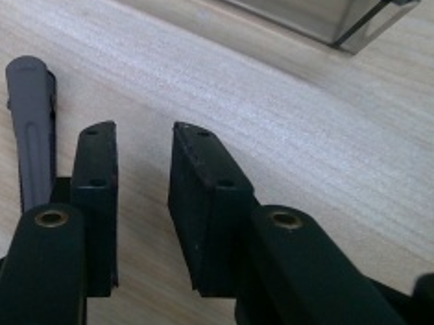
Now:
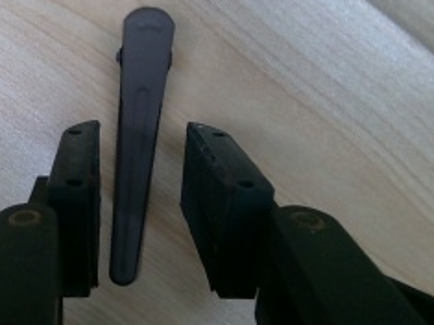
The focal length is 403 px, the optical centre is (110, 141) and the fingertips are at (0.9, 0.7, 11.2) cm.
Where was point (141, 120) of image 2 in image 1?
[36, 153]
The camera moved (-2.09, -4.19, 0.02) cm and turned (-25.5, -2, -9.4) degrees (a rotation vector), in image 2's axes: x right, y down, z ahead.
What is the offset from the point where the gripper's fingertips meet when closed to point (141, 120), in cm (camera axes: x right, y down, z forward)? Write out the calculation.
Match in image 1: (36, 153)
Lens distortion: small
With the camera's turn undone = (36, 153) rotated by (25.5, 2, 9.4) degrees = (59, -48)
Disparity in y = -48 − 120 = -168 px
Pixels from centre = -48 − 141 = -189 px
Depth = (focal length × move down − pixels from centre × move ahead) / disparity = (403 × (-4.19) − (-189) × 0.02) / (-168) = (-1688.57 − (-3.78)) / (-168) = -1684.79 / (-168) = 10.0 cm
Right of the camera = (x − centre x) × depth / focal length = (141 − 110) × 10.0 / 403 = 0.8 cm
Down from the camera = (y − centre y) × depth / focal length = (120 − 141) × 10.0 / 403 = -0.5 cm
Offset = (right, down, depth) − fingertips = (0.8, -0.5, 10.0) − (0.9, 0.7, 11.2) = (-0.1, -1.2, -1.2) cm
Is that point where the fingertips would close? maybe
